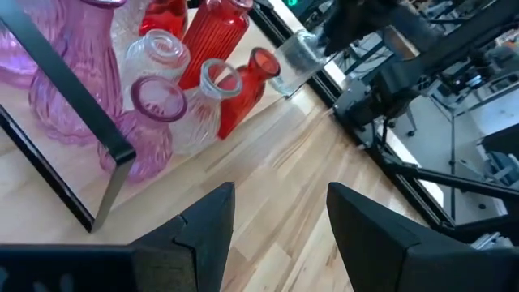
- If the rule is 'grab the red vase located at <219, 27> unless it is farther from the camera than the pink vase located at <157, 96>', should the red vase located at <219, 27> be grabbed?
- no
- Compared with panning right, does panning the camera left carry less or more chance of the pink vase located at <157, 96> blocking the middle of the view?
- more
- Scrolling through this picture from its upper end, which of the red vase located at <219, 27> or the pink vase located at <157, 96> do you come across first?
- the red vase
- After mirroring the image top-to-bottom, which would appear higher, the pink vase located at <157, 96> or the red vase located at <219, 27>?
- the pink vase
